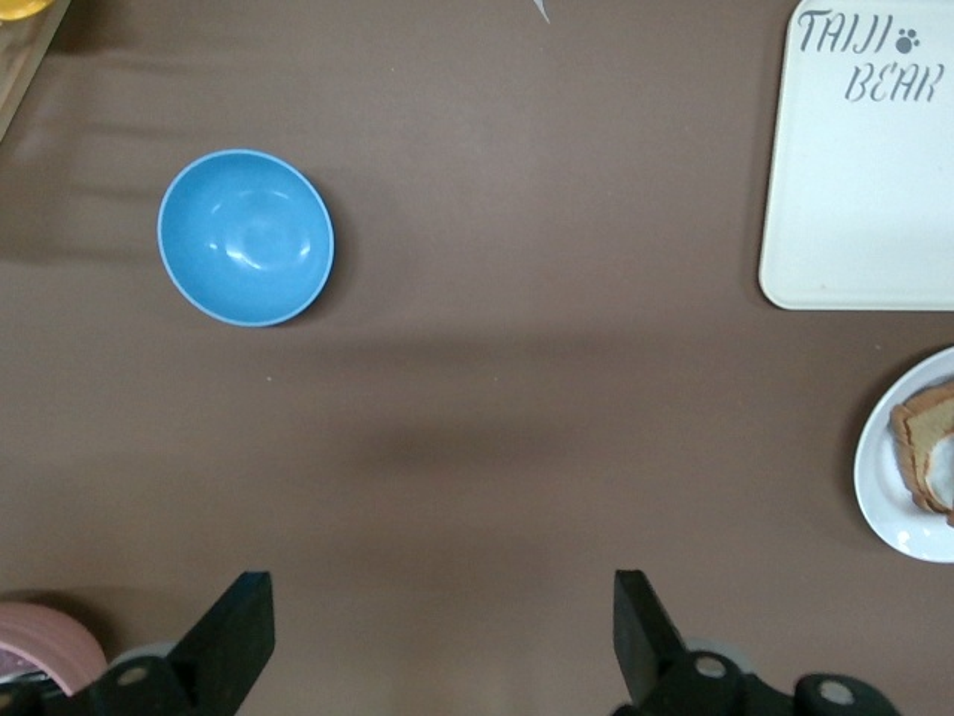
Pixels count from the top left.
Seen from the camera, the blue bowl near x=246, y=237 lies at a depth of 19.0 in.
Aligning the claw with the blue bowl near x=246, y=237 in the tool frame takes 7.4 in left and 5.5 in up.
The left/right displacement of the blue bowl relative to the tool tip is 7.4 in left.
